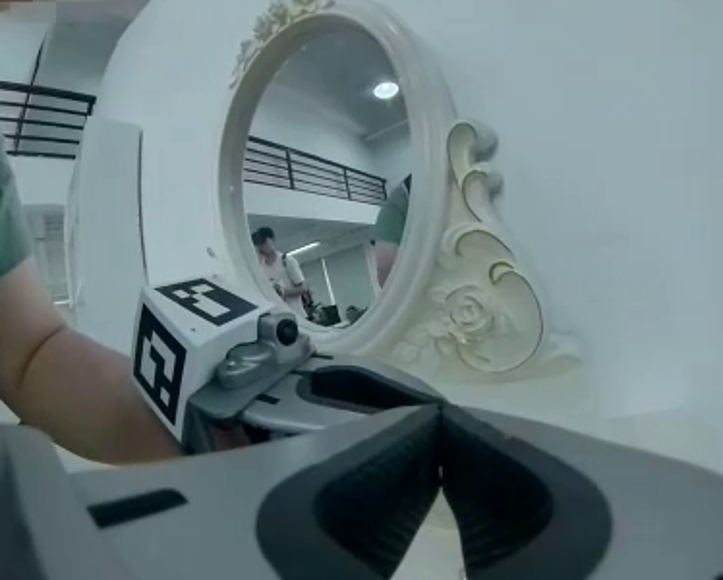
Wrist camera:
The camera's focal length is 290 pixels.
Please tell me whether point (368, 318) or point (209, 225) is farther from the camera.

point (209, 225)

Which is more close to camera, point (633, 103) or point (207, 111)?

point (633, 103)

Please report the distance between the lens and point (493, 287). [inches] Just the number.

12.1

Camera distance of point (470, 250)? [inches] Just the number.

12.5

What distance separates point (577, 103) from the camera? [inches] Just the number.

9.2

